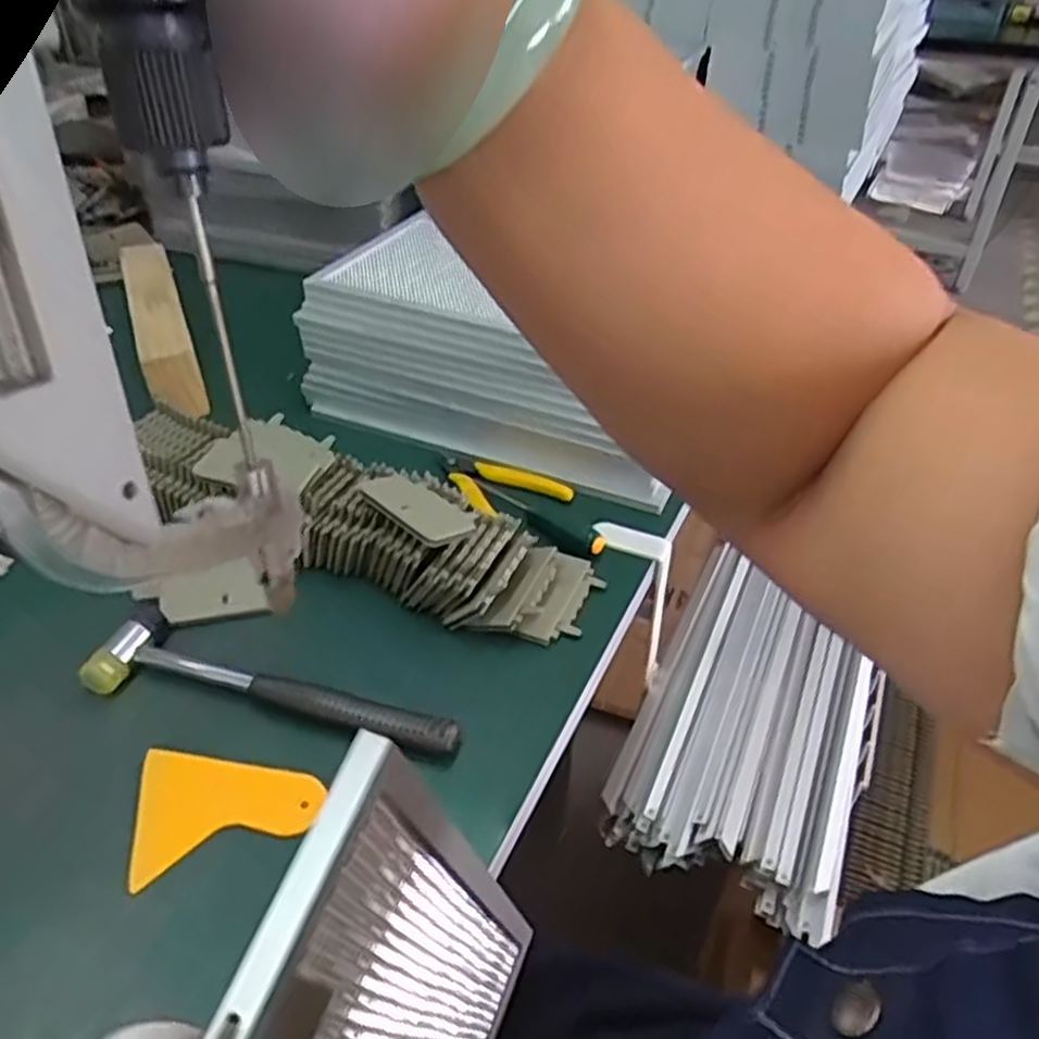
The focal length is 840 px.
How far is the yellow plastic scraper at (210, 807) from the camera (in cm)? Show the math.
Edge pixels: (137, 803), (323, 803)
Real size ≈ 10.5 cm
Size in the image = 323 − 137 = 186 px
Distance = focal length × real size / size in the image = 840 × 10.5 / 186 = 47.4 cm
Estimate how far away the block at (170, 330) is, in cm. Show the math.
Edge pixels: (139, 244), (189, 417)
Real size ≈ 18.1 cm
Size in the image = √((189 − 139)² + (417 − 244)²) = 180 px
Distance = focal length × real size / size in the image = 840 × 18.1 / 180 = 84.5 cm
